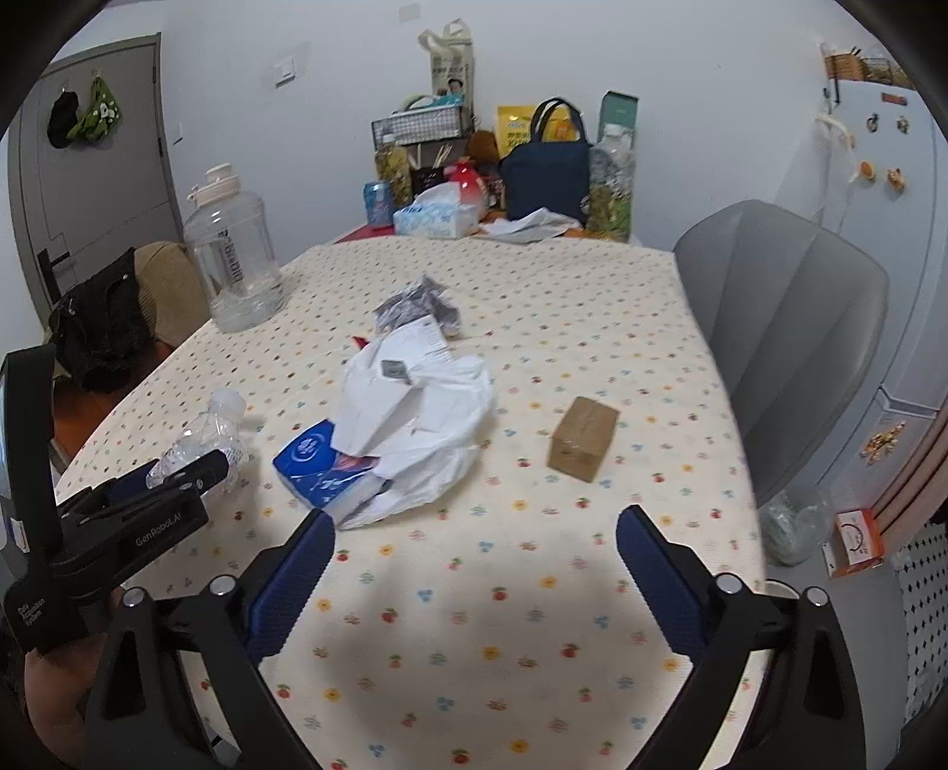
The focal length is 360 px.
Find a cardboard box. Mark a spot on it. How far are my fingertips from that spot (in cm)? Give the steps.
Where the fingertips would meet: pixel (476, 506), depth ≈ 12.9 cm
Cardboard box: pixel (584, 439), depth ≈ 20.6 cm
Forward = object depth - fingertip depth = 20.6 - 12.9 = 7.7 cm
Right of the fingertips ≈ 6.4 cm
Down from the fingertips ≈ -1.7 cm
Distance = sqrt(forward^2 + right^2 + down^2) = sqrt(7.7^2 + 6.4^2 + (-1.7)^2) = 10.2 cm
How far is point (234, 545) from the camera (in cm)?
18.4
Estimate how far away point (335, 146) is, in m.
0.908
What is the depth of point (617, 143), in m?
0.480
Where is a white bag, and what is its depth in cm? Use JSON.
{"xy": [427, 415], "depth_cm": 20.0}
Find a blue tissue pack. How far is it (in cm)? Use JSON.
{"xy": [320, 468], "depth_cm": 19.4}
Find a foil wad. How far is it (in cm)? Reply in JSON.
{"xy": [415, 302], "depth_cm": 30.3}
